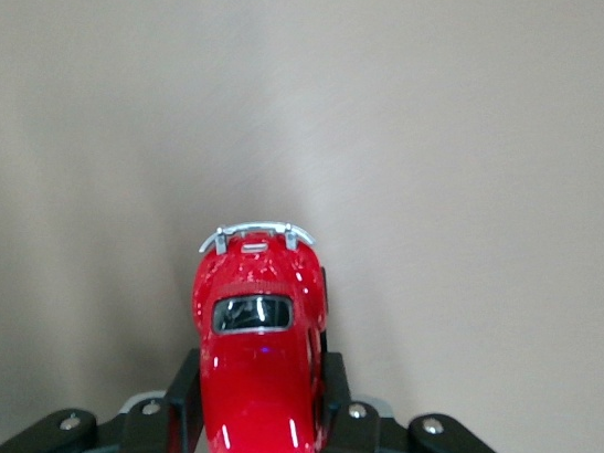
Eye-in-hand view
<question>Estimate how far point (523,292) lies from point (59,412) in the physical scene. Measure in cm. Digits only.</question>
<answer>22.1</answer>
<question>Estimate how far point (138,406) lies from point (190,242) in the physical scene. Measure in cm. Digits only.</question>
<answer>10.6</answer>
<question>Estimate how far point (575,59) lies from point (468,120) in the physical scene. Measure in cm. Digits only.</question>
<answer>6.8</answer>
